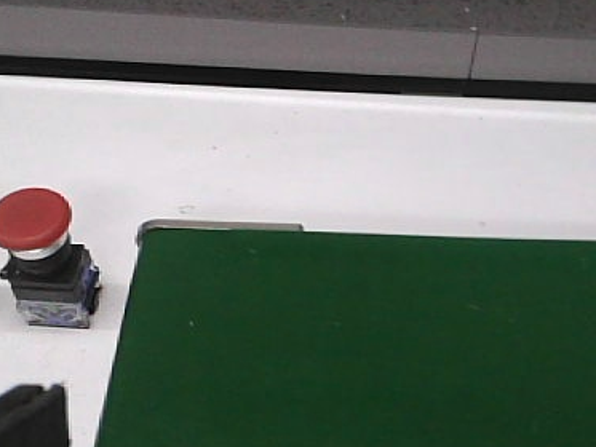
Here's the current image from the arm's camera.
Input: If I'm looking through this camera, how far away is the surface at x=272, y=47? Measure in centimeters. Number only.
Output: 53.6
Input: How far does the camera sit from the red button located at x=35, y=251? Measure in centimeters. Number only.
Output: 37.6
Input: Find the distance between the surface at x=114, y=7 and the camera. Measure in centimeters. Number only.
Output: 51.8
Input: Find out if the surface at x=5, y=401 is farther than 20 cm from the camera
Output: No
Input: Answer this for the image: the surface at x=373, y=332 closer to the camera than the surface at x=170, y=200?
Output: Yes
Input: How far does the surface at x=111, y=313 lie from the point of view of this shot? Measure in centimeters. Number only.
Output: 43.4
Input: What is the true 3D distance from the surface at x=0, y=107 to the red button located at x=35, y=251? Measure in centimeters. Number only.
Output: 20.1
